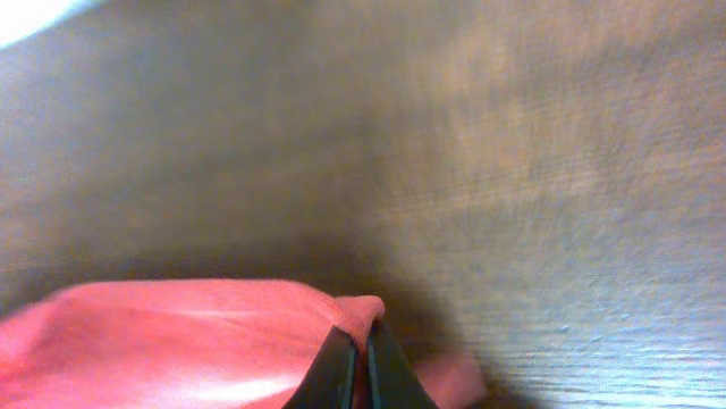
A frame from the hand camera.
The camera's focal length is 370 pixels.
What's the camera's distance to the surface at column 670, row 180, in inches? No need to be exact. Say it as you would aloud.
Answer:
five inches
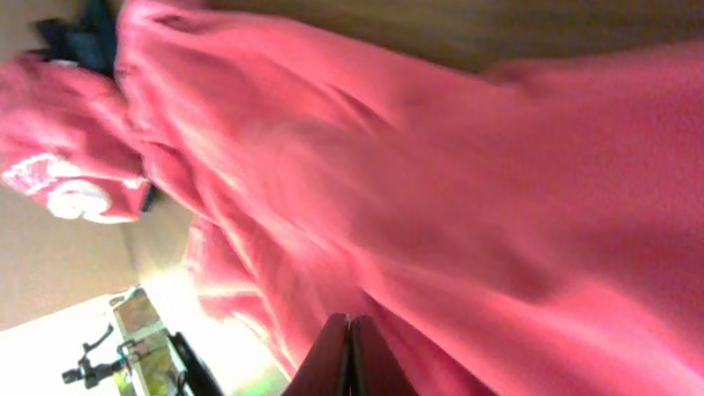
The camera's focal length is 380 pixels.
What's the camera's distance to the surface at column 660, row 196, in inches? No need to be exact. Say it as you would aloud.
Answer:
three inches
